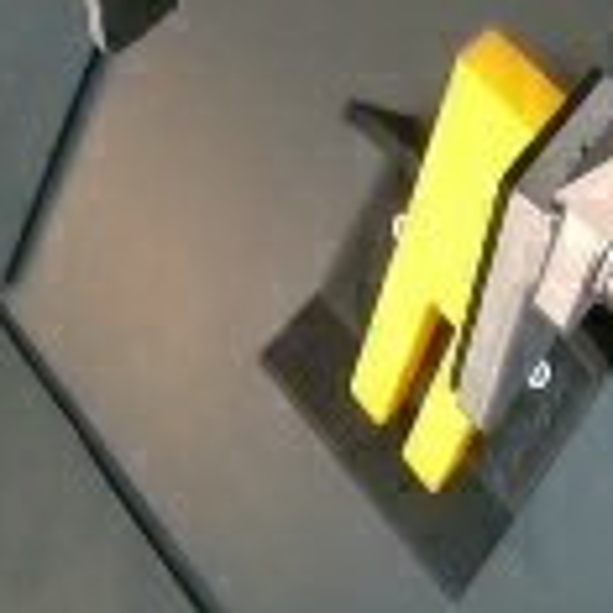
depth at point (x=185, y=369) (centimetres) ... 44.3
point (x=70, y=437) z distance from camera (centimetres) ... 47.1
measured depth of point (x=500, y=86) (centimetres) ... 25.4
estimated 3D distance, point (x=500, y=86) to point (x=484, y=437) (centimetres) ... 14.7
